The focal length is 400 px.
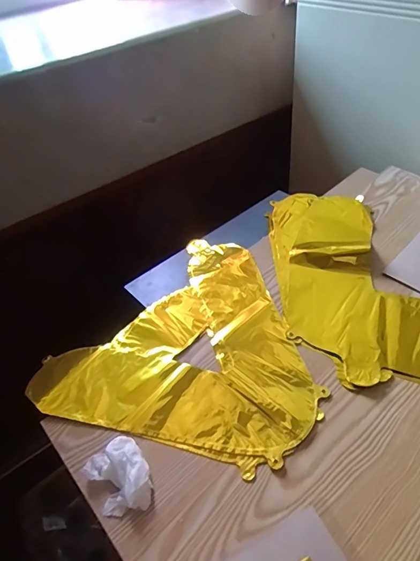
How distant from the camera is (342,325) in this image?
566mm

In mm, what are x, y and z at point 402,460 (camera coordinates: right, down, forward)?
(209, 195, 430)

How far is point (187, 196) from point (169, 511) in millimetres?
996

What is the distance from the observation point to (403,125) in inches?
43.37

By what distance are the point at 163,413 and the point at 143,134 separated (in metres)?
0.78

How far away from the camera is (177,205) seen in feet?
4.13

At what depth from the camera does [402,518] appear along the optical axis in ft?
1.28

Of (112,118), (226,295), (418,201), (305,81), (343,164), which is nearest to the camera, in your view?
(226,295)

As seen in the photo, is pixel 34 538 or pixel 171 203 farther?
pixel 171 203

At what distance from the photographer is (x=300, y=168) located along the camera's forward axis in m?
1.18

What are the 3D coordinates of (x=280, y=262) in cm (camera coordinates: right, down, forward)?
(12.0, -3.0, 67.1)

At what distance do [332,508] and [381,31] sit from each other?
3.509 ft

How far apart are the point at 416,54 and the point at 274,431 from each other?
102.4 cm

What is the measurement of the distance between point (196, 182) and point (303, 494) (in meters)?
1.01

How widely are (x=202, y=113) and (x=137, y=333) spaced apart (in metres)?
0.78

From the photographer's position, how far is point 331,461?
0.44 m

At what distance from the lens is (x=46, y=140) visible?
80.0 cm

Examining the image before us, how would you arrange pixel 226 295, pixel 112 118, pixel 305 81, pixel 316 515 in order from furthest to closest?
pixel 305 81
pixel 112 118
pixel 226 295
pixel 316 515

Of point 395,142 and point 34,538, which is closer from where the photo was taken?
point 34,538

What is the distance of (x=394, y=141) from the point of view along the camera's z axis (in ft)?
3.72

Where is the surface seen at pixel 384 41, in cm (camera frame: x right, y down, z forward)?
(43.8, -60.1, 99.3)

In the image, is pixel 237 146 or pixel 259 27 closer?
pixel 259 27

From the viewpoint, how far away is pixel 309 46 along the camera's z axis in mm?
994
